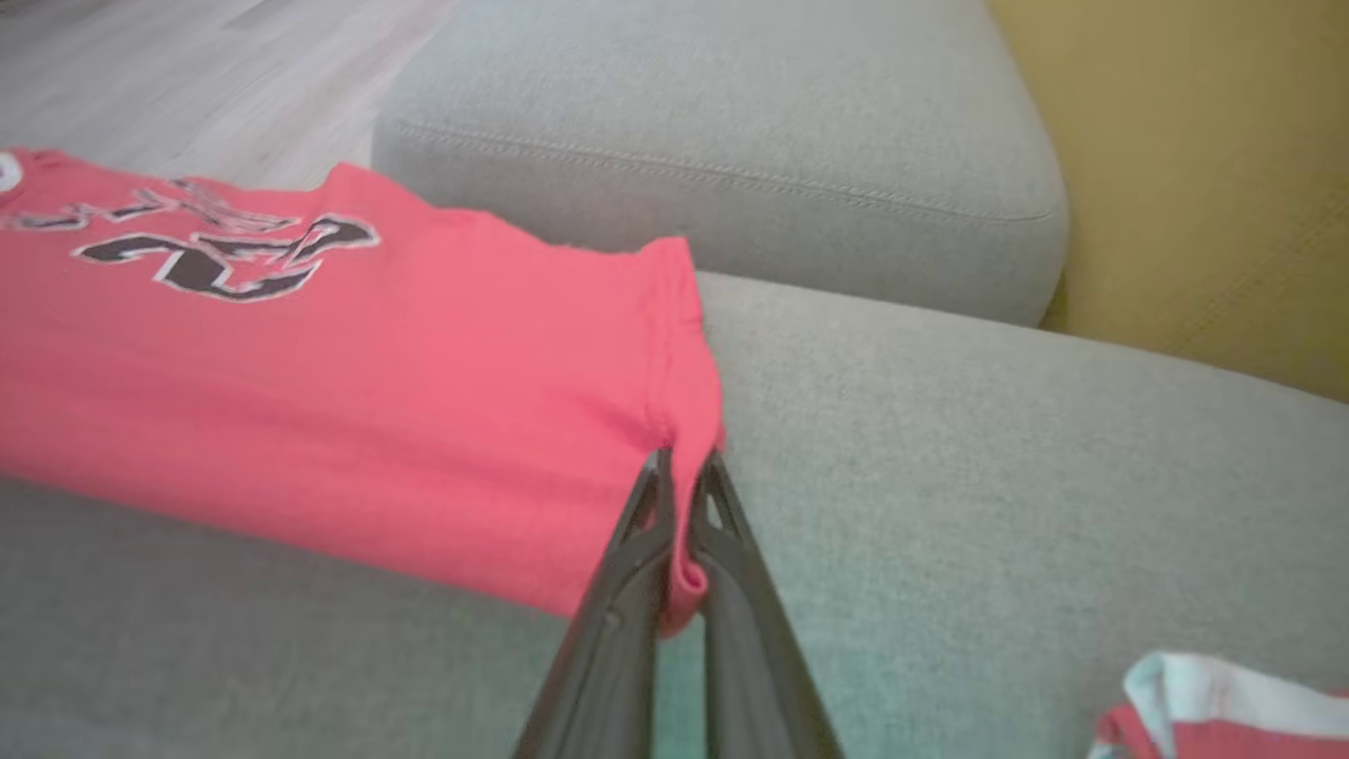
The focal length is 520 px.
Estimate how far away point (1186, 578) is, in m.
0.164
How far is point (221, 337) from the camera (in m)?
0.158
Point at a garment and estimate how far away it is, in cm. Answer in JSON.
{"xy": [344, 375], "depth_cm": 15.4}
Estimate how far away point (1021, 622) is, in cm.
14.9
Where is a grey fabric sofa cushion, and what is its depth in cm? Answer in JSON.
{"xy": [807, 133], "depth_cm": 35.7}
